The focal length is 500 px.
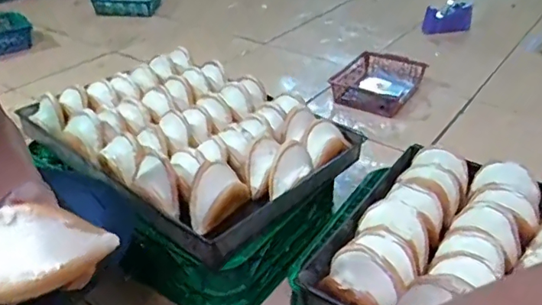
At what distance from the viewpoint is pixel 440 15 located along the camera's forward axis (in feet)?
6.790

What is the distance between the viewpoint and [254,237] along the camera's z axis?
839 mm

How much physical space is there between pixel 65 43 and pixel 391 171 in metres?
1.439

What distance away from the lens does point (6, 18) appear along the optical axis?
6.439ft

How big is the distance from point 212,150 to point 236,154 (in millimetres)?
49

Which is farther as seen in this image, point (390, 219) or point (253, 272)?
point (253, 272)

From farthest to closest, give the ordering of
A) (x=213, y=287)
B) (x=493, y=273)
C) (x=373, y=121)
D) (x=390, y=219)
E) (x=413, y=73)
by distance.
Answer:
(x=413, y=73)
(x=373, y=121)
(x=213, y=287)
(x=390, y=219)
(x=493, y=273)

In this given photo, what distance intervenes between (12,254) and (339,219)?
0.604 meters

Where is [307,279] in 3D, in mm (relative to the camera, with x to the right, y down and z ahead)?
(49, 169, 661)

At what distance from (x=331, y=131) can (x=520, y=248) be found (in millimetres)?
415

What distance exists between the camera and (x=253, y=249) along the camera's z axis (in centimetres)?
84.0

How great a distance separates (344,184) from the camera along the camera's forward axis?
49.81 inches

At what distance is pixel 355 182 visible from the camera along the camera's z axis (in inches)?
50.09

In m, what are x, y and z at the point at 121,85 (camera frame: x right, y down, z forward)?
(-0.343, -0.152, 1.145)

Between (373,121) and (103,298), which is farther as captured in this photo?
(373,121)

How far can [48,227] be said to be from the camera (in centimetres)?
40.5

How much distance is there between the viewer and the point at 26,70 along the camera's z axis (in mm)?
1742

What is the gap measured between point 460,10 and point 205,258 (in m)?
1.780

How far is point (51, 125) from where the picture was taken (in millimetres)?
1019

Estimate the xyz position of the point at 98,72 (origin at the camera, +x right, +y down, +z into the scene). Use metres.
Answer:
(-0.580, -0.271, 1.692)

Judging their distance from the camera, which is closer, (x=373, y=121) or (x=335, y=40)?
(x=373, y=121)

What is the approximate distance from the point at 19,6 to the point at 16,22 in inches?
26.32

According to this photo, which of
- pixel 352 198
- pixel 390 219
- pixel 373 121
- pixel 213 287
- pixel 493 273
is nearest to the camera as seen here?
pixel 493 273
